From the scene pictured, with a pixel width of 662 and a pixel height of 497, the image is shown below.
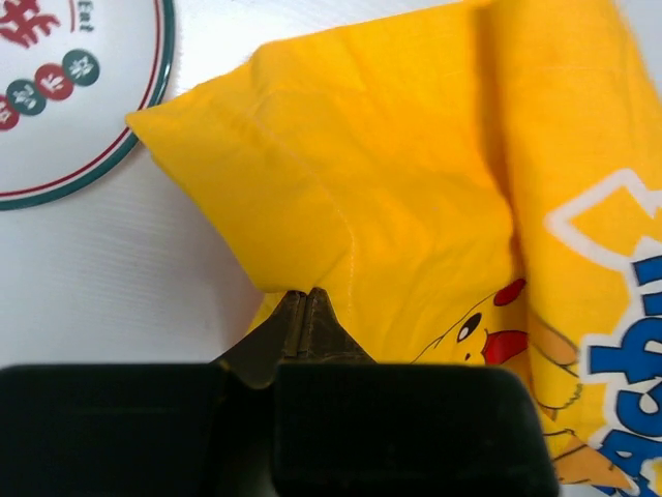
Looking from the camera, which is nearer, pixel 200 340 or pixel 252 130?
pixel 252 130

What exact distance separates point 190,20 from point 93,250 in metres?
0.146

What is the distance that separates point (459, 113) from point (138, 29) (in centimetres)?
20.3

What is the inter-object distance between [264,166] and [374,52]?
0.104 meters

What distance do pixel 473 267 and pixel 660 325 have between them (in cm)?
13.7

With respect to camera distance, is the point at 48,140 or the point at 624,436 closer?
the point at 48,140

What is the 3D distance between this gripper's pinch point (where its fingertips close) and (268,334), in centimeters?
5.3

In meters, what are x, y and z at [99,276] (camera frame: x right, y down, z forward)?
(-0.139, 0.015, 0.251)

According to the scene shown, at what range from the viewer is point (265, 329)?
101 mm

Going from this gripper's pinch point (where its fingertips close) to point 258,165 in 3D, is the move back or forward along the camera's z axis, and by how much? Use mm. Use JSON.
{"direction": "forward", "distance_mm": 78}

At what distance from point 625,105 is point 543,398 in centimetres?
20.7

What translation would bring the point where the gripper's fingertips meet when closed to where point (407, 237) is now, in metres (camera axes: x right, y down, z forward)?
(0.056, -0.026, 0.099)

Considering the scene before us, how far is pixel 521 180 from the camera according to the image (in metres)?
0.266

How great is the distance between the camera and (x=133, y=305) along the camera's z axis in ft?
0.853

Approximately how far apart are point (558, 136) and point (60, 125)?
297 mm

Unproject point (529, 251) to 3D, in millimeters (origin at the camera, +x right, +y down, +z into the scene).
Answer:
(140, -1, 274)

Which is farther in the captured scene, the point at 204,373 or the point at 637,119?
the point at 637,119

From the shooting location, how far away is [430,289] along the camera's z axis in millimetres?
267

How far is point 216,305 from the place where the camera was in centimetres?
27.4

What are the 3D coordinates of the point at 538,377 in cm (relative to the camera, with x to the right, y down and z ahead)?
(15.6, 9.1, 29.2)

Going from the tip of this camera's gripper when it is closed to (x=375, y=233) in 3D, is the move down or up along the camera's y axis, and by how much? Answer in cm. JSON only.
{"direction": "up", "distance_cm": 2.8}

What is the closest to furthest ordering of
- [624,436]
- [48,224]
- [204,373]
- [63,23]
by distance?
[204,373] < [63,23] < [48,224] < [624,436]

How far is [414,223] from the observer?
0.252 meters

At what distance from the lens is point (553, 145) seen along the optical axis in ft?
0.843

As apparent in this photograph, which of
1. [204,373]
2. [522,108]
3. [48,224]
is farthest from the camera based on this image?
[522,108]

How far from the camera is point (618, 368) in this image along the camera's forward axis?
0.934 ft

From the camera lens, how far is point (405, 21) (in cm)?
25.3
